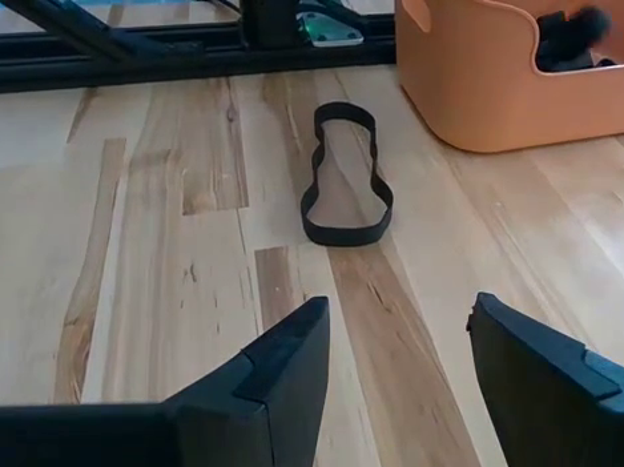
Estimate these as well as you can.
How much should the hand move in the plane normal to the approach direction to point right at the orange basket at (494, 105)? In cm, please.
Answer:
7.9 centimeters right, then 3.7 centimeters up.
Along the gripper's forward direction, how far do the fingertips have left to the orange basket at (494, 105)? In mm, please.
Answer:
219 millimeters.
